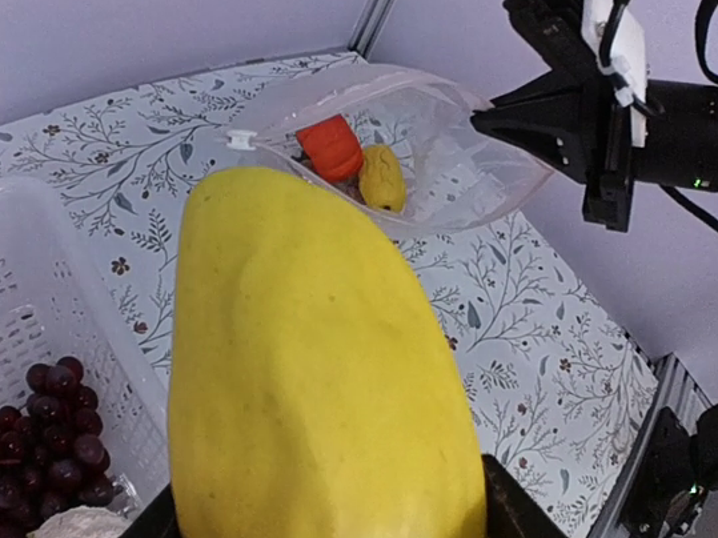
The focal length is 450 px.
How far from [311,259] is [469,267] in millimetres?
453

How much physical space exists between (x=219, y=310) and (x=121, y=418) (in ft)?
0.74

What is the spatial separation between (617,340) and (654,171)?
1.422 ft

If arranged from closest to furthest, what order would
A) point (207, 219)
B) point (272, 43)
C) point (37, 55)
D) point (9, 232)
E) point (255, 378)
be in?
point (255, 378), point (207, 219), point (9, 232), point (37, 55), point (272, 43)

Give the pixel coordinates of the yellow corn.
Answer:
[382, 179]

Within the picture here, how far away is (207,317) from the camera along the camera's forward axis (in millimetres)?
74

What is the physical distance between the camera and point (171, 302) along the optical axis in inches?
13.90

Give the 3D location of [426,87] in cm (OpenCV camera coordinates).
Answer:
(4.0, -10.5, 24.7)

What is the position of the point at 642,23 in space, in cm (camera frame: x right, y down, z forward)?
(35.8, -30.0, 43.3)

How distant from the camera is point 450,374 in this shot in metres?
0.09

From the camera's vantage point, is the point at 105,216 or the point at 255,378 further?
the point at 105,216

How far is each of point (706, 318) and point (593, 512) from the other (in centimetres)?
35.0

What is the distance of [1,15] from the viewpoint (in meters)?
0.29

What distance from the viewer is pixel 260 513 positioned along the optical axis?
0.06 metres

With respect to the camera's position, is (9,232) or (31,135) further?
(31,135)

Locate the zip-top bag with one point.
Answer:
[453,161]

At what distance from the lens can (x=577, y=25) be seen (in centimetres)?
14.4

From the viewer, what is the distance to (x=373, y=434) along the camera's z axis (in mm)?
67

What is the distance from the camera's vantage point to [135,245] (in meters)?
0.37
